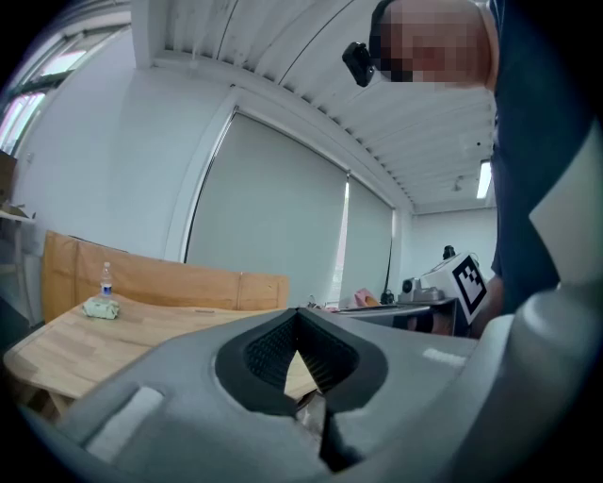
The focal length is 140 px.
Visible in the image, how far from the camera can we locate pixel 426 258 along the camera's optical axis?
2529 mm

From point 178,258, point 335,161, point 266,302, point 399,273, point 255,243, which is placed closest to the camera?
point 178,258

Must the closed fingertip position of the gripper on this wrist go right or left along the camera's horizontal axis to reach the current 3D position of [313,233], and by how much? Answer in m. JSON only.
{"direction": "right", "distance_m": 0.131}

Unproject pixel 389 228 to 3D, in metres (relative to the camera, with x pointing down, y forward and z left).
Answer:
(-0.232, 2.594, -1.784)

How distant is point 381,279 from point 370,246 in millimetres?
734

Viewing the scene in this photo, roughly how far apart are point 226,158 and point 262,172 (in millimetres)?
359

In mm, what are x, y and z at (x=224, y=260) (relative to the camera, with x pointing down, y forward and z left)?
(173, 1108, 642)

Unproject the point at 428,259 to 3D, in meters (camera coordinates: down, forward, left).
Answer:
(0.431, 2.492, -2.785)

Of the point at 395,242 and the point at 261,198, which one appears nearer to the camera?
the point at 261,198

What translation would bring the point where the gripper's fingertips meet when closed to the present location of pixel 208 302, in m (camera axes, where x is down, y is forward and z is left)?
(0.377, 0.730, 0.647)

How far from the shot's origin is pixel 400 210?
8.529ft

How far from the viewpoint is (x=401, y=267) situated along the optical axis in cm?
247.9

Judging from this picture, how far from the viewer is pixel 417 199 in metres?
2.638

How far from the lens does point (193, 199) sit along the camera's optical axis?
88.7 cm

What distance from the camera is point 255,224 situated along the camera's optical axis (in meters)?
1.263

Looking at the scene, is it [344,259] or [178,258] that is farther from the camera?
[344,259]

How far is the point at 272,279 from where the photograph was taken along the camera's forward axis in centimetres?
112.1

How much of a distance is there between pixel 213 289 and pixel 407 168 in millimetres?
3079

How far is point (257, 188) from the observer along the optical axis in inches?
50.00

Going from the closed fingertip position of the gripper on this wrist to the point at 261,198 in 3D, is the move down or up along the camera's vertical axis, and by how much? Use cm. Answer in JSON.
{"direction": "up", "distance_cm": 44.8}

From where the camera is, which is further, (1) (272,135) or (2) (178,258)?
(1) (272,135)

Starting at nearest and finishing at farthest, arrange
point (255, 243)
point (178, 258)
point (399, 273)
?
1. point (178, 258)
2. point (255, 243)
3. point (399, 273)

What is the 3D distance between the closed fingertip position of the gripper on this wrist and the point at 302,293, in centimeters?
151.8

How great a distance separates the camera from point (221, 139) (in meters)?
1.072

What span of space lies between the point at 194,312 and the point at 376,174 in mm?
2803

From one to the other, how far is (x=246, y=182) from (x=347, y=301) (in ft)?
6.428

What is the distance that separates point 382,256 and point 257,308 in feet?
7.554
